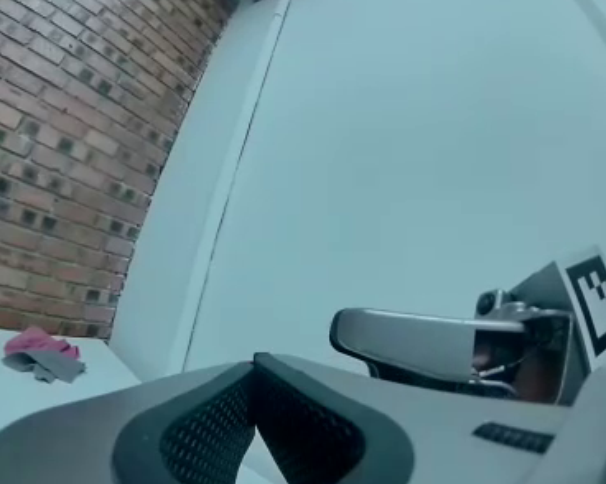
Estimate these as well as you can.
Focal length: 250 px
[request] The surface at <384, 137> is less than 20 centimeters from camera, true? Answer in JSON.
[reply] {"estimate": false}
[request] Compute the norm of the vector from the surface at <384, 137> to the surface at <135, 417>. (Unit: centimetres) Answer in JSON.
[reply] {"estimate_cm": 53.0}
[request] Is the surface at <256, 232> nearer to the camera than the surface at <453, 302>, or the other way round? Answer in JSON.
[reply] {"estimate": "surface at <453, 302>"}
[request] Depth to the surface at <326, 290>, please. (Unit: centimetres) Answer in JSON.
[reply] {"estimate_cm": 43.0}
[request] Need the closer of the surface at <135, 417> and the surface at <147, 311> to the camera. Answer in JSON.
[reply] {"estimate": "surface at <135, 417>"}
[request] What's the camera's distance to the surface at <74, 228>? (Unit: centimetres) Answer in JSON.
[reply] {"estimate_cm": 54.5}
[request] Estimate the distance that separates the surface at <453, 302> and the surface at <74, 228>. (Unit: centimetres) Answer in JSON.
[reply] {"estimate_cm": 92.1}
